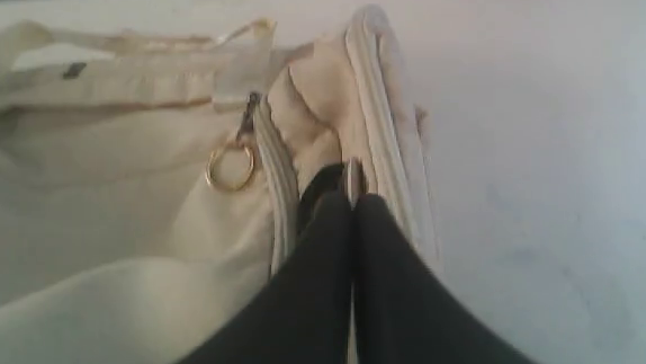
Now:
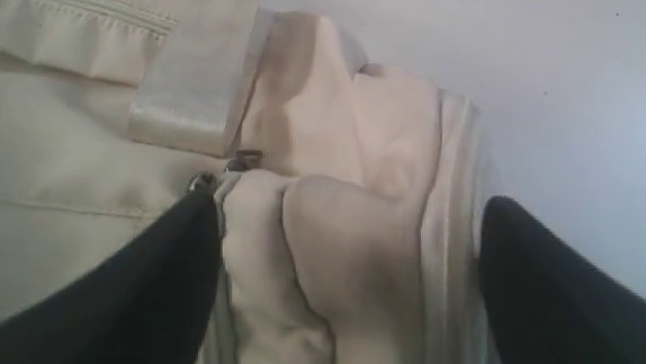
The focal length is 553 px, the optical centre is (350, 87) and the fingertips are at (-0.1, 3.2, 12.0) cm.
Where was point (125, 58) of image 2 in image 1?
[204, 86]
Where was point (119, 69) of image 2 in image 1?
[203, 92]
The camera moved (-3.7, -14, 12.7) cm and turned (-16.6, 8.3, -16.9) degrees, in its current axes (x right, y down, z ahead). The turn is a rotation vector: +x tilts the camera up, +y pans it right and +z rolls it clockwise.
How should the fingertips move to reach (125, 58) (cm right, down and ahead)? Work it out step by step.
Same point in image 1: (204, 86)
Lens distortion: small
With the camera's turn undone = (204, 86) rotated by (16.6, -8.3, 16.9) degrees = (136, -142)
Shift in y = -142 − 58 = -200 px
Pixels from centre = -142 − 87 = -229 px
Depth = (focal length × move down − pixels from centre × move ahead) ÷ shift = (553 × (-14) − (-229) × 12.7) ÷ (-200) = (-7742 − (-2908.3)) ÷ (-200) = -4833.7 ÷ (-200) = 24.2 cm
Right of the camera = (x − centre x) × depth ÷ focal length = (125 − 350) × 24.2 ÷ 553 = -9.8 cm
Down from the camera = (y − centre y) × depth ÷ focal length = (58 − 87) × 24.2 ÷ 553 = -1.3 cm
From the fingertips = (right, down, depth) − fingertips = (-9.8, -1.3, 24.2) − (-0.1, 3.2, 12.0) = (-9.7, -4.5, 12.2) cm
Between the fingers? no
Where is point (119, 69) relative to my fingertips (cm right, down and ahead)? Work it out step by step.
Same point in image 1: (203, 92)
Lens distortion: small
With the camera's turn undone = (203, 92) rotated by (16.6, -8.3, 16.9) degrees = (134, -136)
Shift in y = -136 − 69 = -205 px
Pixels from centre = -136 − 87 = -223 px
Depth = (focal length × move down − pixels from centre × move ahead) ÷ shift = (553 × (-14) − (-223) × 12.7) ÷ (-205) = (-7742 − (-2832.1)) ÷ (-205) = -4909.9 ÷ (-205) = 24.0 cm
Right of the camera = (x − centre x) × depth ÷ focal length = (119 − 350) × 24.0 ÷ 553 = -10.0 cm
Down from the camera = (y − centre y) × depth ÷ focal length = (69 − 87) × 24.0 ÷ 553 = -0.8 cm
From the fingertips = (right, down, depth) − fingertips = (-10.0, -0.8, 24.0) − (-0.1, 3.2, 12.0) = (-9.9, -4.0, 12.0) cm
Between the fingers? no
